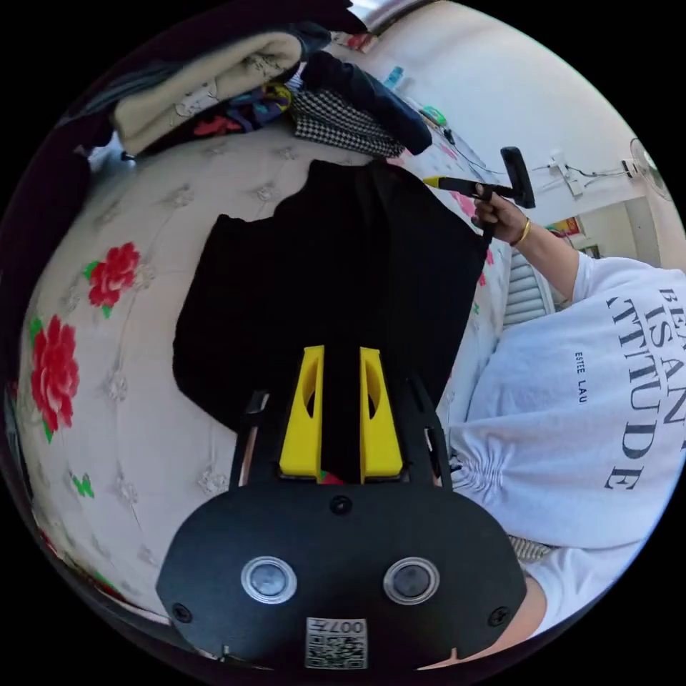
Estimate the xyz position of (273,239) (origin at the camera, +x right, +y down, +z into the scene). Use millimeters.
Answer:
(-86, -126, 208)

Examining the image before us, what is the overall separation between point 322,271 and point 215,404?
18.8 cm

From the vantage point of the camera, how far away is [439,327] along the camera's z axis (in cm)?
29.9

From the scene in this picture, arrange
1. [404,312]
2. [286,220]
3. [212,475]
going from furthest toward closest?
[404,312], [286,220], [212,475]

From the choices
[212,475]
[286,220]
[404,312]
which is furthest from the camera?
[404,312]

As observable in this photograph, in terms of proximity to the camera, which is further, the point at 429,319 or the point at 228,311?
the point at 429,319

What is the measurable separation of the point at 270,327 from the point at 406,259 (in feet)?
0.765

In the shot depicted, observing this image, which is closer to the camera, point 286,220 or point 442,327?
point 286,220

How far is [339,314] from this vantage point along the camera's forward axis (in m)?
0.235

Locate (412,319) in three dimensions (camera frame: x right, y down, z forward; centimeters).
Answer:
(9.6, -4.1, 28.1)

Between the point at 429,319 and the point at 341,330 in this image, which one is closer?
the point at 341,330

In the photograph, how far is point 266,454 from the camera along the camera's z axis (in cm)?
6.3

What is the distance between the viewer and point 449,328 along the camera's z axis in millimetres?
306

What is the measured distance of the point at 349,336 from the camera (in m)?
0.237

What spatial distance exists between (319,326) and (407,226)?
10.12 inches

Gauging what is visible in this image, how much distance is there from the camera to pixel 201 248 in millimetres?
179

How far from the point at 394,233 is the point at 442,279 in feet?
0.380

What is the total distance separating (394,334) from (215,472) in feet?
0.886

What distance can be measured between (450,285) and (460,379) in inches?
6.86

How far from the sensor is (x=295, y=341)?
0.684ft

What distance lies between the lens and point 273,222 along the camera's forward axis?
0.705 ft

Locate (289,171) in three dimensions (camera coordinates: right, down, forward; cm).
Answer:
(-9.1, -28.0, 24.1)

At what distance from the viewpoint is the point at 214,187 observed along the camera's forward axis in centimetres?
18.7
